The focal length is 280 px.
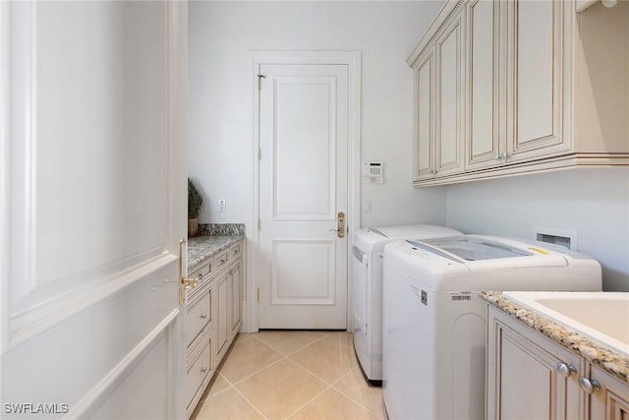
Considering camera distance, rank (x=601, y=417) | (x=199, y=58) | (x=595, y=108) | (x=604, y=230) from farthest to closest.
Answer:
1. (x=199, y=58)
2. (x=604, y=230)
3. (x=595, y=108)
4. (x=601, y=417)

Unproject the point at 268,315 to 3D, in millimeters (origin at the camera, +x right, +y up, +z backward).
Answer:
(-414, -953, -2557)

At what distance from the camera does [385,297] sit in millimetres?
1582

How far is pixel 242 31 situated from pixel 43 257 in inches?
107

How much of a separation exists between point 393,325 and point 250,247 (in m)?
1.50

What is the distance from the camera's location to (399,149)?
2.54 meters

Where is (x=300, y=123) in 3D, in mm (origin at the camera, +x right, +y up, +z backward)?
(-128, 774, -2525)

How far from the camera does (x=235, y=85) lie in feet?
8.29

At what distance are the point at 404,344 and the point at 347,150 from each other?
1.70 m

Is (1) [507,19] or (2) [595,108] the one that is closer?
(2) [595,108]

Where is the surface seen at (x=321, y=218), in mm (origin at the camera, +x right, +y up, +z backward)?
(67, -80, -2551)

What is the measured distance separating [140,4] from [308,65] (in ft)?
6.98

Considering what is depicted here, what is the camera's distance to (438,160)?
2029 millimetres

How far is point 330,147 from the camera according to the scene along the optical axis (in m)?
2.54

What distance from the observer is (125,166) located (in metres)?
0.54

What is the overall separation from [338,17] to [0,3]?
8.87ft

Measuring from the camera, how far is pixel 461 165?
1702mm

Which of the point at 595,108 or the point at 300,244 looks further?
the point at 300,244

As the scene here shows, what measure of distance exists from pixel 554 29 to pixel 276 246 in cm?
219

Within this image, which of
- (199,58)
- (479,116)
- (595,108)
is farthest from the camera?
(199,58)

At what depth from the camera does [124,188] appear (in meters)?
0.54

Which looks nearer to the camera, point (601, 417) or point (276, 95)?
point (601, 417)

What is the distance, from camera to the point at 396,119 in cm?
253
